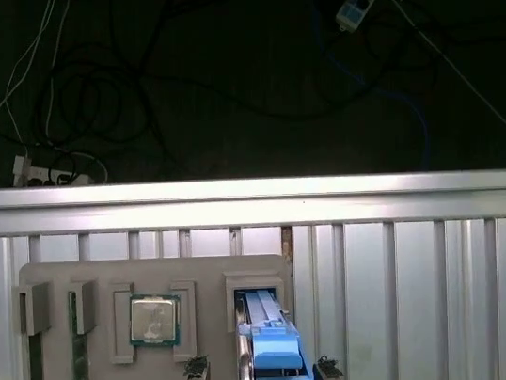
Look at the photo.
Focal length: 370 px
Suppose a robot must pull the processor, not push it, so it lines up with the image centre. Which side of the processor should the gripper hold, right or left?
right
Stitching this image onto the left end of a panorama, would the processor sit nearer the stitch line than the far edge?
no
